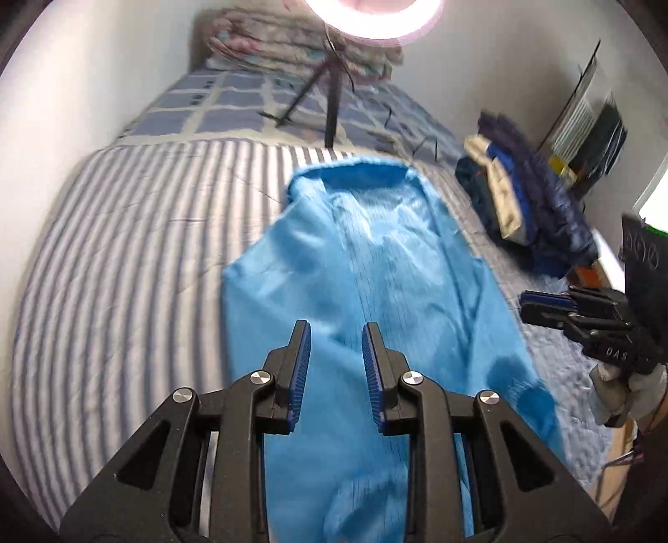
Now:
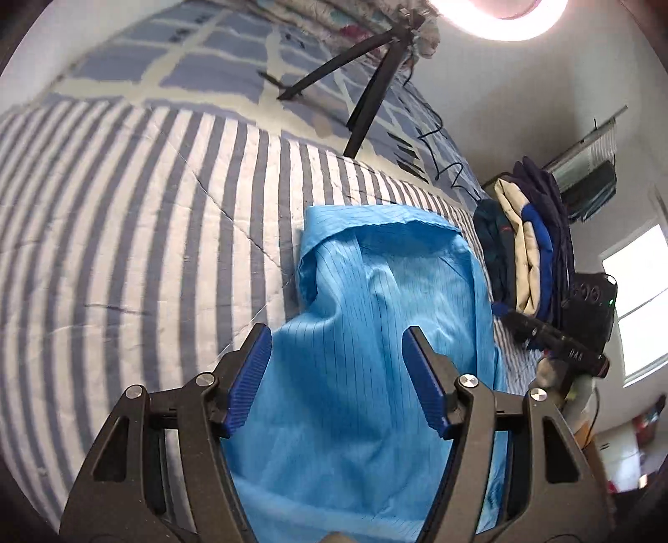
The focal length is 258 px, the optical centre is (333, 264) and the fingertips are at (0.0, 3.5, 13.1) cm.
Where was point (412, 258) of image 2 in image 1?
[374, 190]
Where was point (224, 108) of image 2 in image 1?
[240, 137]
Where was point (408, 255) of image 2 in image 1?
[370, 187]
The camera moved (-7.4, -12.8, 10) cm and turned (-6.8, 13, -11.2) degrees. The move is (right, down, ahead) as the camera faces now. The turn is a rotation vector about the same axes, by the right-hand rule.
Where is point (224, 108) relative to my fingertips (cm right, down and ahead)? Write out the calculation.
Match in image 1: (240, 137)
Lens distortion: too large to triangulate
Depth ≈ 18.7 cm
Right of the camera ≈ -9.9 cm
Down from the camera ≈ -14.2 cm
From the fingertips = (right, down, depth) - fingertips = (-9.9, -14.2, 18.7) - (0.0, 3.5, 13.1) = (-9.9, -17.7, 5.6) cm
Between the fingers? no
